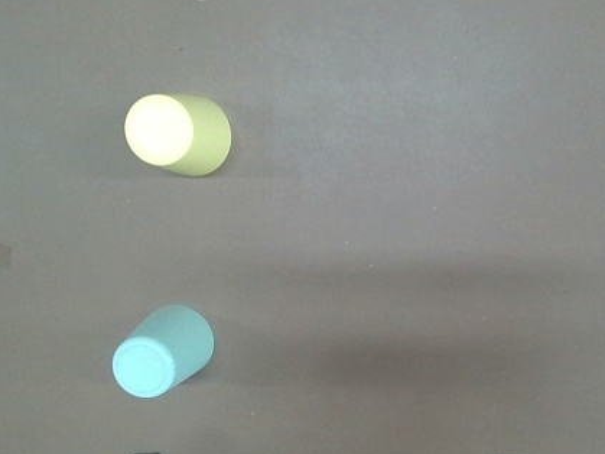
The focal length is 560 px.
Question: Depth reading at the light blue cup at (169,347)?
Answer: around 19.2 in

Question: Check the length of the light blue cup at (169,347).
Answer: around 3.9 in

Question: the yellow cup at (179,133) how wide
Answer: around 2.5 in

Question: The light blue cup at (169,347) width?
Answer: around 2.5 in

